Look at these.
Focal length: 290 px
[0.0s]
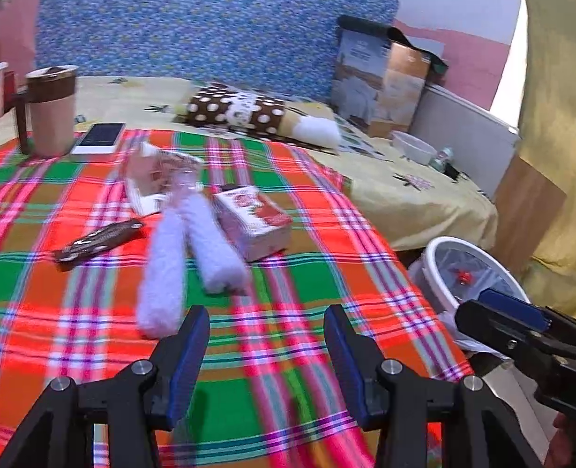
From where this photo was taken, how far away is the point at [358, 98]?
50.9 inches
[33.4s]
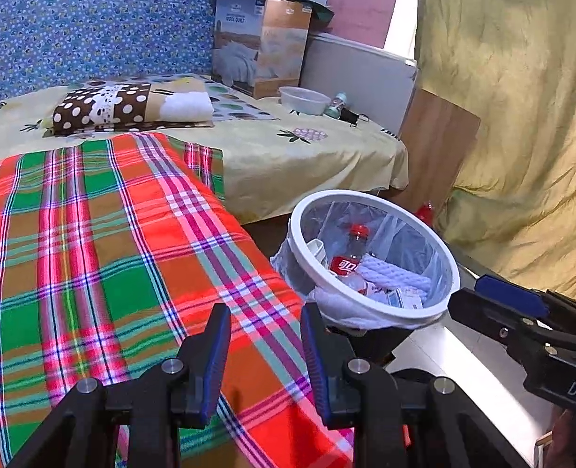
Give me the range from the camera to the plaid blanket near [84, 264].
8.4 inches
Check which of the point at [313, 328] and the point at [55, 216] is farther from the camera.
The point at [55, 216]
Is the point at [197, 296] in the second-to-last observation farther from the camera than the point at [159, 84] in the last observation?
No
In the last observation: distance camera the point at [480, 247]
38.7 inches
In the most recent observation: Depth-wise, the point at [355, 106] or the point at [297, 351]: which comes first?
The point at [297, 351]
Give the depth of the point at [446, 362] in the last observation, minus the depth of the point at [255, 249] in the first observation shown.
21.6 inches
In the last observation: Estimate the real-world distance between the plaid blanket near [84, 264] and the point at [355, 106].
49.7 inches
